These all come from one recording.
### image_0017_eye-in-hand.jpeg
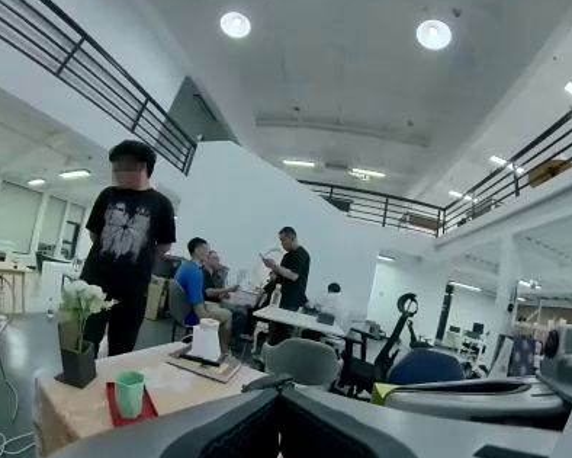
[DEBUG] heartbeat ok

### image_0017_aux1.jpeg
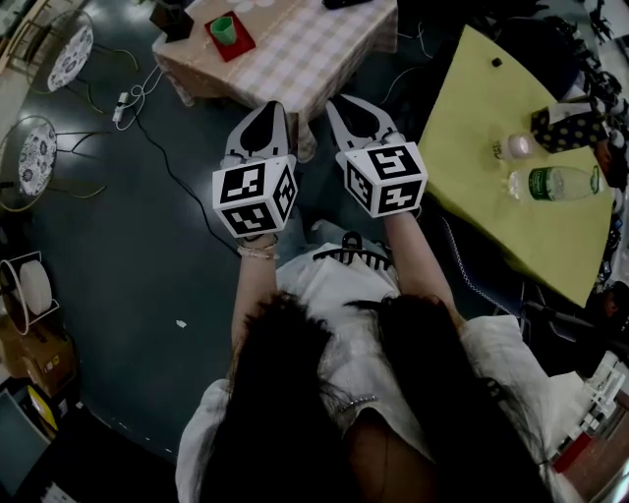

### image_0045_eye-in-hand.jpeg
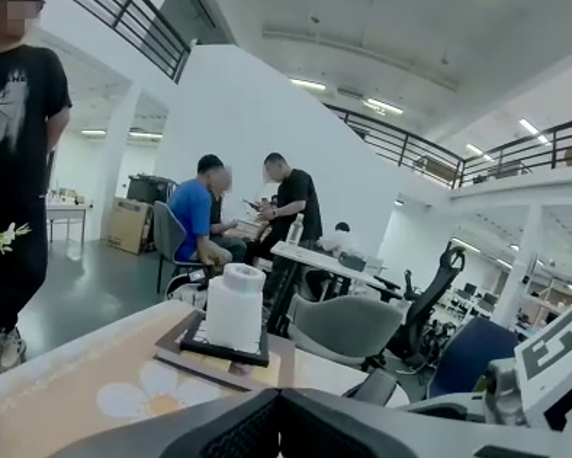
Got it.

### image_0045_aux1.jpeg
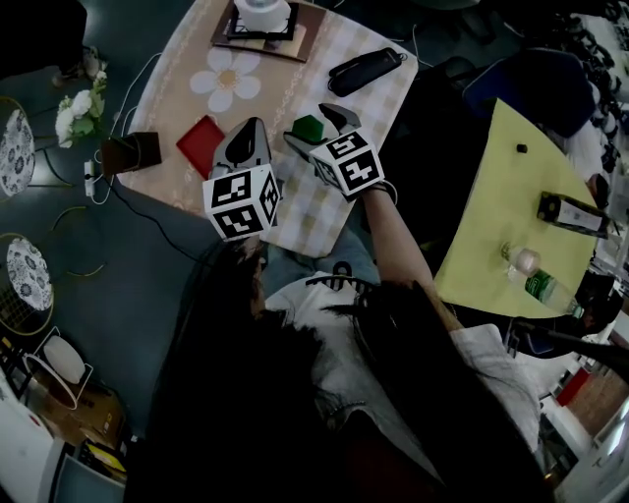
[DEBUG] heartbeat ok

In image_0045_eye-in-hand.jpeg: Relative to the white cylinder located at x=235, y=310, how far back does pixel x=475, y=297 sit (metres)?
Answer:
Just about 4.35 m.
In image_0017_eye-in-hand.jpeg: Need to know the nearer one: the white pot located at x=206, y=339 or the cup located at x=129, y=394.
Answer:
The cup.
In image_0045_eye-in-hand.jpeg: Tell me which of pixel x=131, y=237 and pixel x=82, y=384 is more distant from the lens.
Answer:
Pixel x=131, y=237.
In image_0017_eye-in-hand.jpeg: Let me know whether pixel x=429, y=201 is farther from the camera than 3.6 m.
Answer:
yes
